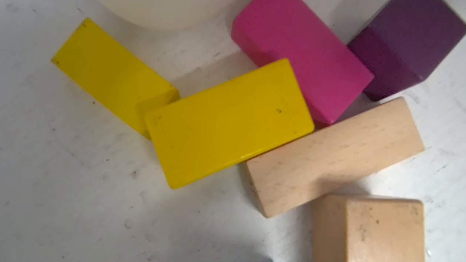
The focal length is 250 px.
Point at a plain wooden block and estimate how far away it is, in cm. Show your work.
Position in the image: (371, 141)
Edges: (254, 191), (414, 123)
Apparent size = √((414 - 254)² + (191 - 123)²) = 174 px
Physical size ≈ 7.5 cm
Distance from the camera = focal length · physical size / apparent size = 250 · 7.5 / 174 = 10.8 cm
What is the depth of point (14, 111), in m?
0.116
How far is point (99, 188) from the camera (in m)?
0.115
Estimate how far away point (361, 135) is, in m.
0.105
